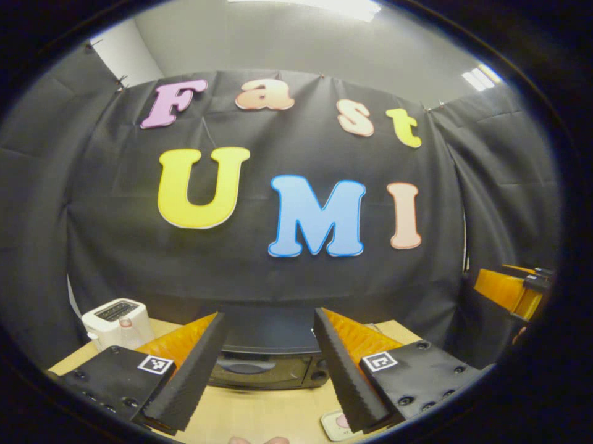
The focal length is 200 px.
please estimate depth for the spot at x=178, y=202
23.4 inches
How far are the spot at x=145, y=255 and the spot at x=255, y=345 from each other?
21.5 inches
How far does the camera sit from the spot at x=230, y=153?
25.5 inches
Quick one: depth of the spot at x=397, y=103?
31.2 inches
Could you estimate how far the spot at x=238, y=174 is from the camera?
25.5 inches
How much distance separates the camera from the spot at x=255, y=345?
12.6 inches
